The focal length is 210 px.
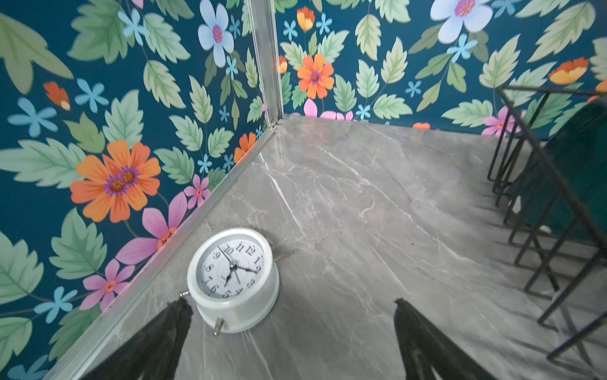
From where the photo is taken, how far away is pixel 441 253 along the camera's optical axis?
0.24 m

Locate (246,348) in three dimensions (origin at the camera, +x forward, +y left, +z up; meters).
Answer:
(0.193, 0.040, -0.133)

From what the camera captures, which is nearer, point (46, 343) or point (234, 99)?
point (46, 343)

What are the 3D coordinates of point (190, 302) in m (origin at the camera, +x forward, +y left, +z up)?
(0.227, 0.108, -0.110)

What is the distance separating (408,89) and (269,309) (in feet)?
1.49

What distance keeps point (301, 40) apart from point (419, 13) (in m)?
0.22

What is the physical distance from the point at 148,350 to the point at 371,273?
217 millimetres

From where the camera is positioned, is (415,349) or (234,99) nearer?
(415,349)

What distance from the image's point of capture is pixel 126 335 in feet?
0.69

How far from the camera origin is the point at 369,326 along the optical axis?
0.649 ft

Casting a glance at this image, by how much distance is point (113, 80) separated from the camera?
243mm

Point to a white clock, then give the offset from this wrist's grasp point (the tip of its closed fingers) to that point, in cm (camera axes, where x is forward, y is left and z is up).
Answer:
[233,279], offset (10.4, 5.3, -2.5)

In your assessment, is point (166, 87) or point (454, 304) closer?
point (454, 304)

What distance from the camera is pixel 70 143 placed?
0.22 meters

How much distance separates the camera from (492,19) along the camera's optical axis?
0.33m

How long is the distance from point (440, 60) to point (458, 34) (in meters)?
0.04

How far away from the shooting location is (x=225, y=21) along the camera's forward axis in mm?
375

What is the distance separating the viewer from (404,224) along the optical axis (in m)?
0.28
